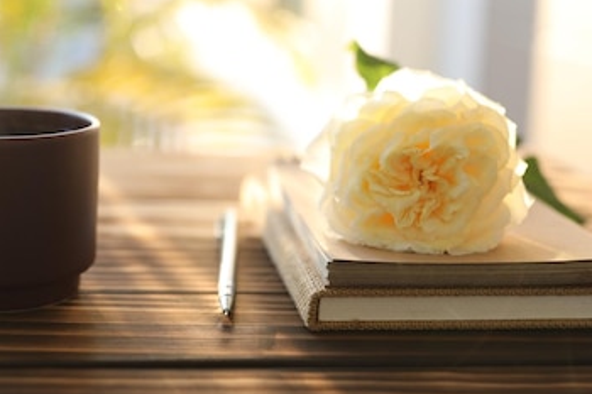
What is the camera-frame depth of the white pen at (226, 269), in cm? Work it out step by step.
Opposite edges: (228, 208), (226, 316)
Real span across the view: about 6.6 cm
Span in pixels = sqrt((228 - 226)^2 + (316 - 208)^2) = 108 px
Focal length: about 940 px
Distance = focal length * real span / span in pixels = 940 * 6.6 / 108 = 57.4 cm
